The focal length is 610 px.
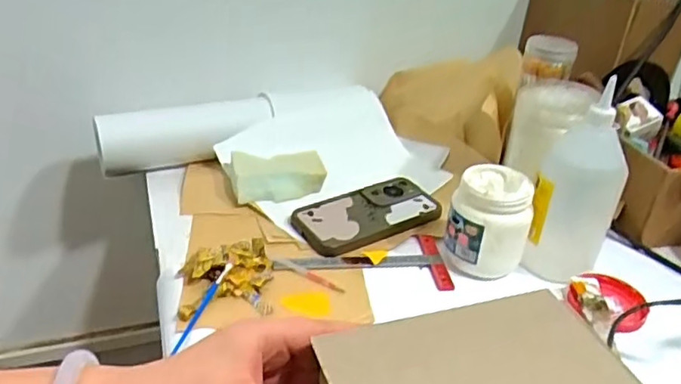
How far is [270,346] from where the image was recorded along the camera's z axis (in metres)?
0.361

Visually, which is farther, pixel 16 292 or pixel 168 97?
pixel 16 292

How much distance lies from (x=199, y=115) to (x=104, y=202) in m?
0.190

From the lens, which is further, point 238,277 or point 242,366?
point 238,277

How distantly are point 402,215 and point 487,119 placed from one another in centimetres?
15.4

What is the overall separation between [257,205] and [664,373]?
42.2 cm

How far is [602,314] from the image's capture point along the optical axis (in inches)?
21.32

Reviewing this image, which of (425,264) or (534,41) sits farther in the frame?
(534,41)

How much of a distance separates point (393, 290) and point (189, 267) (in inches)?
7.69

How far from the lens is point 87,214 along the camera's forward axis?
2.705 ft

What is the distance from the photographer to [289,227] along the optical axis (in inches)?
25.61

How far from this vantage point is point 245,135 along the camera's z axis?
77.2 centimetres

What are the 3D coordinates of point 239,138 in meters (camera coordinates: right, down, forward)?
(-0.125, -0.066, 0.755)

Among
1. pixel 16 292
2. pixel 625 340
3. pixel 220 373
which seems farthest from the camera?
pixel 16 292

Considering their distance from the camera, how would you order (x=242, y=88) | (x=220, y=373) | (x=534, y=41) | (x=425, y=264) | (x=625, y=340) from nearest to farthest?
(x=220, y=373) < (x=625, y=340) < (x=425, y=264) < (x=534, y=41) < (x=242, y=88)

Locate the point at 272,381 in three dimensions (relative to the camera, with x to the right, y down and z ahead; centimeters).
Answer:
(-4.3, 11.9, 38.1)

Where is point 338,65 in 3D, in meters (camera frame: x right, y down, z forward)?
(-0.003, -0.181, 0.869)

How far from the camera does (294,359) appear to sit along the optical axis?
1.216 feet

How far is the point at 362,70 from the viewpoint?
0.910 metres

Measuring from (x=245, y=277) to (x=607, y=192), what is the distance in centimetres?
34.4

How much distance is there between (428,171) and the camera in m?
0.771

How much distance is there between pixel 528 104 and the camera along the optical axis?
0.630 meters

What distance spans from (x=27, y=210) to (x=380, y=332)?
65.1 cm
